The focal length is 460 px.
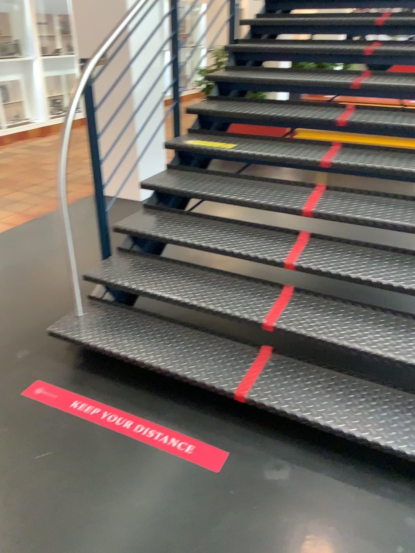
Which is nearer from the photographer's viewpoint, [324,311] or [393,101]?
[324,311]

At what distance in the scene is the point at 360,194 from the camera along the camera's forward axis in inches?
97.6

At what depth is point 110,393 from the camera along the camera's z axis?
82.6 inches

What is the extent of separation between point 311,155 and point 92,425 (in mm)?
1902

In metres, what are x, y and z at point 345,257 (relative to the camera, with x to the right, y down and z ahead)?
(0.68, -0.07, 2.26)

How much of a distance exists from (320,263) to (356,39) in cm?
194

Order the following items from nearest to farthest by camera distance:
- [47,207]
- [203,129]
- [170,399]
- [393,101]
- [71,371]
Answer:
[170,399] → [71,371] → [393,101] → [203,129] → [47,207]

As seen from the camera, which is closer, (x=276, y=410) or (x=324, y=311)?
(x=276, y=410)

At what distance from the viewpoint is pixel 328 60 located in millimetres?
3154

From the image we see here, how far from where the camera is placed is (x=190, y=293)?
7.35ft

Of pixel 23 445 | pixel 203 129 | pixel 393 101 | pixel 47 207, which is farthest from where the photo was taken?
pixel 47 207

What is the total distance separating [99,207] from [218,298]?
31.8 inches

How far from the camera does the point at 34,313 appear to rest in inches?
107

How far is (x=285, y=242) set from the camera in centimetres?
244

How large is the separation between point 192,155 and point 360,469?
2014mm

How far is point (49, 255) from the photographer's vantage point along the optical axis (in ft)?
11.2

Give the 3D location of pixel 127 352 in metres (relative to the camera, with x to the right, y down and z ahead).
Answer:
(-0.37, 0.38, 2.13)

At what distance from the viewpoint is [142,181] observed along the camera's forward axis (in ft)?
9.10

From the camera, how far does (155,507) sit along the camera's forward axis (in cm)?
159

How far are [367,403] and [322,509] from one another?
1.45 feet

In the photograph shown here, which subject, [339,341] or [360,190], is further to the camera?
[360,190]

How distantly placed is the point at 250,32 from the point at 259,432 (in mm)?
3226

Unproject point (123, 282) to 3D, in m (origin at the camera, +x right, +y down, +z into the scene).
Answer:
(-0.43, 0.06, 2.37)
